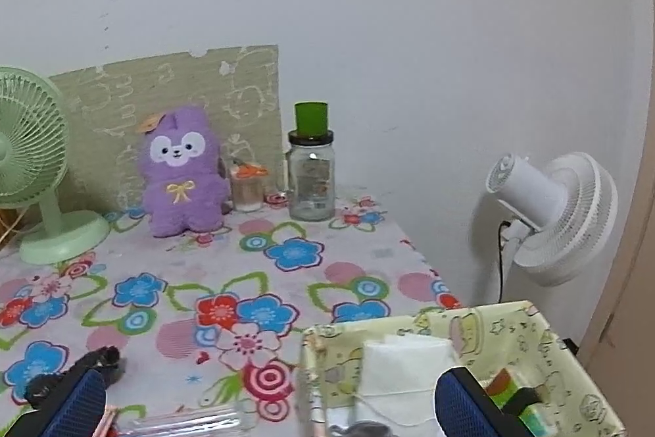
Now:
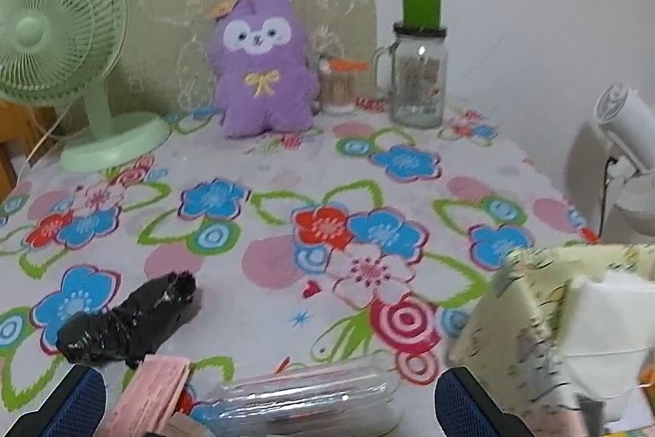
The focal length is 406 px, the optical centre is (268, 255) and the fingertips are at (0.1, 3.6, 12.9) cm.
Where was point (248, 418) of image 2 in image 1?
out of view
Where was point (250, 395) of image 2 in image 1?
[152, 427]
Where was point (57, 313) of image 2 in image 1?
[23, 376]
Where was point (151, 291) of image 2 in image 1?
[89, 360]
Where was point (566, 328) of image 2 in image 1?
[361, 377]
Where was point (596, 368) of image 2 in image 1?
[391, 404]
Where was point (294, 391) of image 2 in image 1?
[181, 423]
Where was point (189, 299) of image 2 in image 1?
[114, 365]
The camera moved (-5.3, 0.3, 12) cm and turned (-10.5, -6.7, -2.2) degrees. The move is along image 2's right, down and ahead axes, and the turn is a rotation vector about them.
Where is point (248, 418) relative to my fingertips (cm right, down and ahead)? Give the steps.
In image 1: out of view, so can't triangulate
Depth ≈ 21.0 cm
Right of the camera ≈ -1.1 cm
Down from the camera ≈ 8.9 cm
Offset = (right, down, depth) - fingertips = (-1.1, 8.9, 21.0) - (0.1, 3.6, 12.9) = (-1.2, 5.3, 8.1) cm
Between the fingers? no
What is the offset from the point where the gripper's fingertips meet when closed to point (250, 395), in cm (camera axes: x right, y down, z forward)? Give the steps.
In image 1: (152, 427)
Lens distortion: too large to triangulate
Depth ≈ 21.8 cm
Right of the camera ≈ -1.0 cm
Down from the camera ≈ 7.8 cm
Offset = (right, down, depth) - fingertips = (-1.0, 7.8, 21.8) - (0.1, 3.6, 12.9) = (-1.1, 4.2, 8.9) cm
Between the fingers? no
